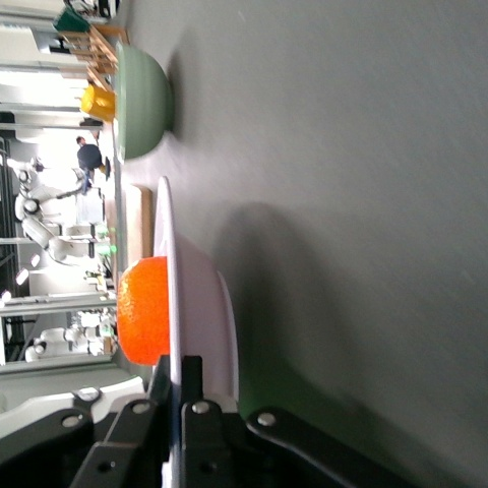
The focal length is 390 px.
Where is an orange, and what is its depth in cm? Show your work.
Pixel: (141, 299)
Endpoints: (141, 260), (144, 364)
Size in the image = √((144 − 141)² + (364 − 260)²) = 104 px
Actual size ≈ 6.0 cm
Distance from the camera = focal length × actual size ÷ size in the image = 390 × 6.0 ÷ 104 = 22.5 cm
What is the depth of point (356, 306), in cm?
13.6
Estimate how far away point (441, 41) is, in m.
0.099
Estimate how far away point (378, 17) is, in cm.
12.0
